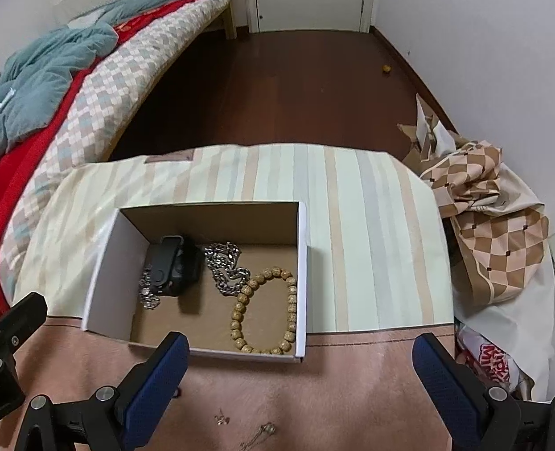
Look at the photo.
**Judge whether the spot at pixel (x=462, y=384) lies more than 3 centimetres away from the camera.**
Yes.

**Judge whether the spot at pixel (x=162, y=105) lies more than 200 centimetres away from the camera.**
No.

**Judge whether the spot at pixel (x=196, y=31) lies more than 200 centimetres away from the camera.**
No.

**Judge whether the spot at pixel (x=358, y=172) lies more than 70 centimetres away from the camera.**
No.

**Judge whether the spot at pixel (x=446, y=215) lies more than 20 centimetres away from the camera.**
Yes.

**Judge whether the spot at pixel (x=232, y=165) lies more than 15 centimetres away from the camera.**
Yes.

